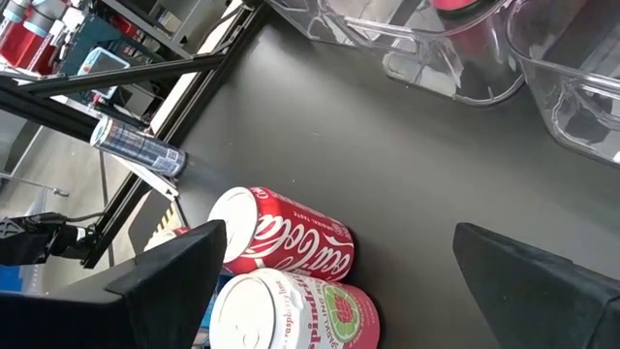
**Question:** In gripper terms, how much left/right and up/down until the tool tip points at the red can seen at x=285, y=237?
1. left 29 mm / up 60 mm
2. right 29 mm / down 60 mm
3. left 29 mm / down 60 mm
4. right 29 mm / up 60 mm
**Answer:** 3

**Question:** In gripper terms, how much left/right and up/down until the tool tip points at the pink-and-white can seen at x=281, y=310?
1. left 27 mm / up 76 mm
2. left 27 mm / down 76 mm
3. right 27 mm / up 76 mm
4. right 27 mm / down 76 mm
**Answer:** 2

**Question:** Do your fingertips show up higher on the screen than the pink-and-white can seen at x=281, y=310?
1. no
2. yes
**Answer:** 2

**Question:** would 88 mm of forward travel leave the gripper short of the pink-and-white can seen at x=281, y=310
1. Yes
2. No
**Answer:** 2

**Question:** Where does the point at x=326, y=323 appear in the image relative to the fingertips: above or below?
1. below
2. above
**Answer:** 1

